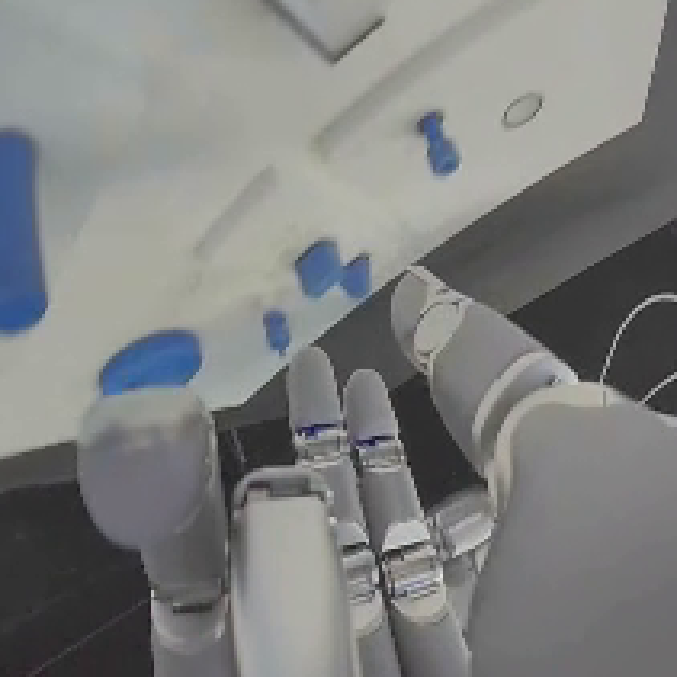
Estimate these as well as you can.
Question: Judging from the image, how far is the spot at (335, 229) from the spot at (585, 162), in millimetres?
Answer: 191 mm

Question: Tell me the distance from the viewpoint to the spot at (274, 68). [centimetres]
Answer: 13.7 cm

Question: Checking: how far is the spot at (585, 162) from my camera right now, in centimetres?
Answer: 27.7 cm

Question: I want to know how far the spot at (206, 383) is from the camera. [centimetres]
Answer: 32.6 cm

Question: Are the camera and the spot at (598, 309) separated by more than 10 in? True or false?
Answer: true

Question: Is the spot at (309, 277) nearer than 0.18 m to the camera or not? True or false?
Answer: false

